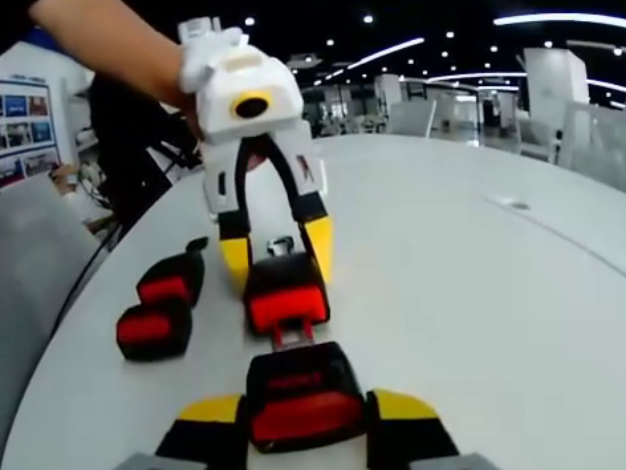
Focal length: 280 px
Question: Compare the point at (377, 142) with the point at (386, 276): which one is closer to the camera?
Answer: The point at (386, 276)

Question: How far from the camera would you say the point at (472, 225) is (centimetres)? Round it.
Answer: 29 centimeters

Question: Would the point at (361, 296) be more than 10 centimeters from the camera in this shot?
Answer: Yes

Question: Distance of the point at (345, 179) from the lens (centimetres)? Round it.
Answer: 55 centimeters

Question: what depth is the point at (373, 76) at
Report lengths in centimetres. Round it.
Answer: 567 centimeters

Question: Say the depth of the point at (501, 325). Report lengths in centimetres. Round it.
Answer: 14 centimeters

